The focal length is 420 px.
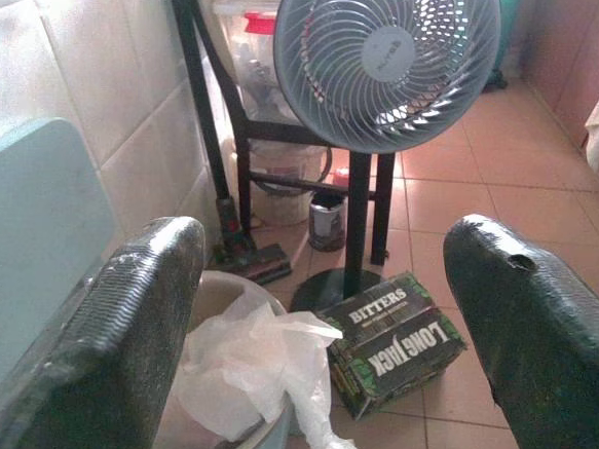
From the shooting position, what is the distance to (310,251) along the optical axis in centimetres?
115.9

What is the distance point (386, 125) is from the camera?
19.70 inches

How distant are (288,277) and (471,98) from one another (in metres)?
0.711

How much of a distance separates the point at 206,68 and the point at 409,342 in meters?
0.693

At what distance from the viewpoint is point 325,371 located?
49.1 centimetres

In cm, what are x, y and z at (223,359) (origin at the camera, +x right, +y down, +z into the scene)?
(-8.6, 15.3, 47.8)

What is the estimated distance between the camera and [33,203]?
46.6cm

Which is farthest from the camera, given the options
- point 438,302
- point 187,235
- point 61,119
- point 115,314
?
point 438,302

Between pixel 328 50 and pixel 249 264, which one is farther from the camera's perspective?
pixel 249 264

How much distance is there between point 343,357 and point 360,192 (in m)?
0.304

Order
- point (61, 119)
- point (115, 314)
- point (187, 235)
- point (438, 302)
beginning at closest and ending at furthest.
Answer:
point (115, 314) < point (187, 235) < point (61, 119) < point (438, 302)

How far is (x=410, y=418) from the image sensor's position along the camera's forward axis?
83.2cm

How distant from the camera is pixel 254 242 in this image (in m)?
1.136

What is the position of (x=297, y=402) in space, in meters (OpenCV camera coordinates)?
(-0.002, 0.198, 0.470)

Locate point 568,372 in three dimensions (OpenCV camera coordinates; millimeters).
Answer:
(39, 21, 61)

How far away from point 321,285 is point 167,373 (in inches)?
37.87

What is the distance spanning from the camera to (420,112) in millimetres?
490

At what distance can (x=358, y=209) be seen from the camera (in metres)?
0.771

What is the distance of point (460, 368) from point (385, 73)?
69.6 cm

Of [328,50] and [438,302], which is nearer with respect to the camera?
[328,50]

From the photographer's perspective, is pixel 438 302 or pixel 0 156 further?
pixel 438 302

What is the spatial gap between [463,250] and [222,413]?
1.408 ft

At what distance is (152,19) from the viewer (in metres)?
0.729
